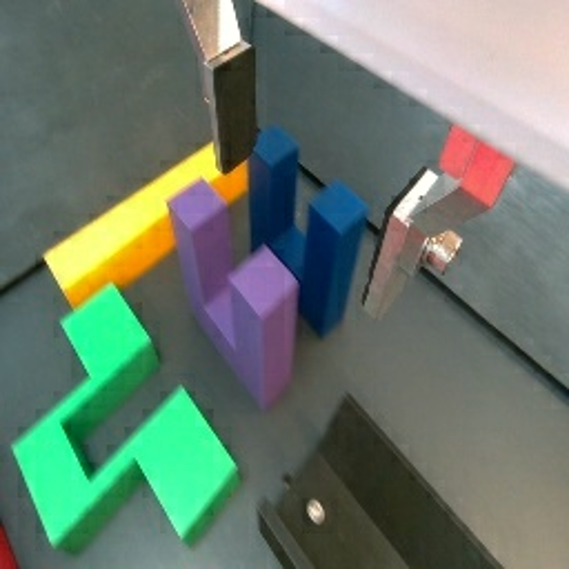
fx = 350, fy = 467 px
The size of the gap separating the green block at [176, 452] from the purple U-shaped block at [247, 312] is 38 mm.
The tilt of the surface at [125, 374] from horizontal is 88°.
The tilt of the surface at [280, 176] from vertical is 2°.
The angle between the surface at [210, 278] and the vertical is 0°.
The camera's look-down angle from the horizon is 51°.
